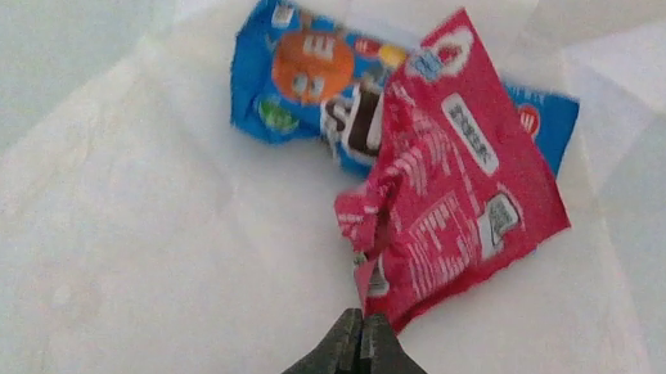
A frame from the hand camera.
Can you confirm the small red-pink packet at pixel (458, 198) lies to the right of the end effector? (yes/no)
Yes
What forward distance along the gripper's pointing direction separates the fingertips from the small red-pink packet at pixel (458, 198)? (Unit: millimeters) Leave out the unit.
42
